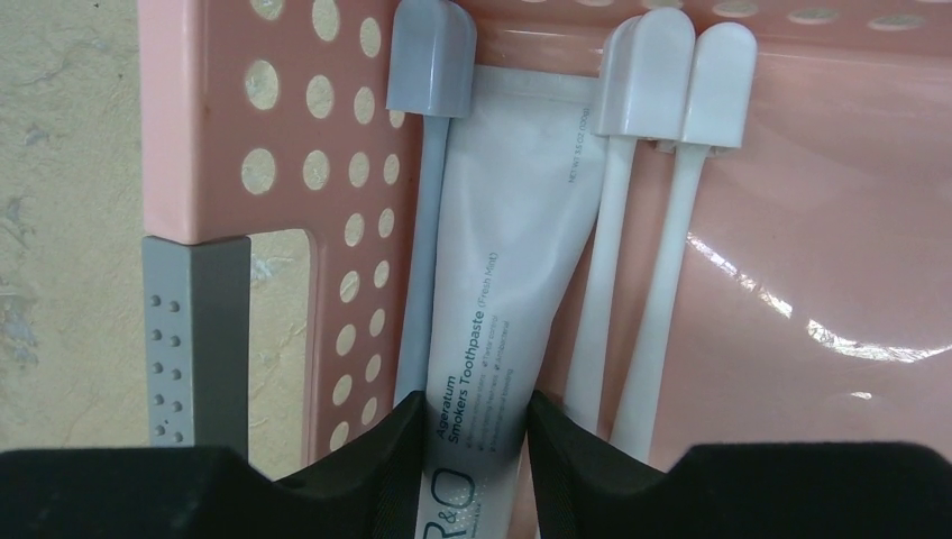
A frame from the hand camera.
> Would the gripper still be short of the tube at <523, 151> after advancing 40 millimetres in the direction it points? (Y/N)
N
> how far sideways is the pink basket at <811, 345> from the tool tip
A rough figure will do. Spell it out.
ninety-one millimetres right
